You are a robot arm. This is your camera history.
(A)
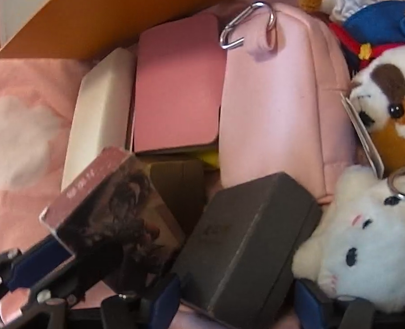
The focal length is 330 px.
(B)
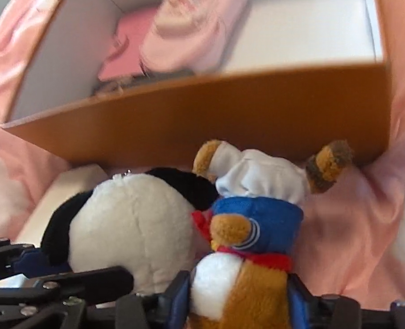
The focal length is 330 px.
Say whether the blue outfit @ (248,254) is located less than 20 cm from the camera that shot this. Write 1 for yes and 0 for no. 1
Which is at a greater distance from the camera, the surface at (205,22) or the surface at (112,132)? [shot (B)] The surface at (205,22)
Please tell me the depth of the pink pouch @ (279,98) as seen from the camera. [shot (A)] 17.4 cm
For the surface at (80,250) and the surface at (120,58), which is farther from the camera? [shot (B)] The surface at (120,58)
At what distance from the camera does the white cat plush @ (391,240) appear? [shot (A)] 9.6 cm
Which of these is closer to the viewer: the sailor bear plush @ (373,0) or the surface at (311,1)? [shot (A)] The sailor bear plush @ (373,0)
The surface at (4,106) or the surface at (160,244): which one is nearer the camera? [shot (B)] The surface at (160,244)
